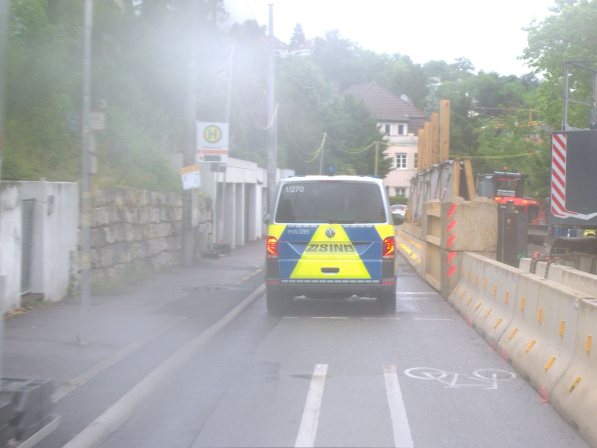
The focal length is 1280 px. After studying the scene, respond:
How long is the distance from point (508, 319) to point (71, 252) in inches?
271

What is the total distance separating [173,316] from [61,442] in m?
8.17

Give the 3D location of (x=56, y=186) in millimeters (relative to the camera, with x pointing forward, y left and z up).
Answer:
(16822, 3182, 486)

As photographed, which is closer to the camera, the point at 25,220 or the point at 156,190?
the point at 25,220

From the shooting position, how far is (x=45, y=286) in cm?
1682

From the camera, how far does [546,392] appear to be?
34.1 ft

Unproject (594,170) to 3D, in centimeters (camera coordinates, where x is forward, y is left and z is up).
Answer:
(1919, -444, 81)

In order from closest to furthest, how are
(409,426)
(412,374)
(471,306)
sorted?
(409,426) → (412,374) → (471,306)

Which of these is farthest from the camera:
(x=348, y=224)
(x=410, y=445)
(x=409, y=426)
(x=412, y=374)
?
(x=348, y=224)

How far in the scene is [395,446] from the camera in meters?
8.06

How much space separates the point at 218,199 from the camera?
3585 cm

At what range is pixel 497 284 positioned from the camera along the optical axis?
16.0 metres

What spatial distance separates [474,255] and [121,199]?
6518 millimetres

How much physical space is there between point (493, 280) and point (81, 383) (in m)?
7.17

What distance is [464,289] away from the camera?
19410 mm

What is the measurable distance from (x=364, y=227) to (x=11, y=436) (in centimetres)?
1046

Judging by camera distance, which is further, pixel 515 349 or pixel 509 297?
pixel 509 297

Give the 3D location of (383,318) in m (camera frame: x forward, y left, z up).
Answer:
(16.79, -1.12, -1.23)

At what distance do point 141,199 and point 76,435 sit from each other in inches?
652

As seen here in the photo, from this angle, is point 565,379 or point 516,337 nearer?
point 565,379

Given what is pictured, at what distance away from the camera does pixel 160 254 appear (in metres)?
25.8

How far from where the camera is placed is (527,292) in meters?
13.3

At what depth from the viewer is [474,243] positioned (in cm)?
2031
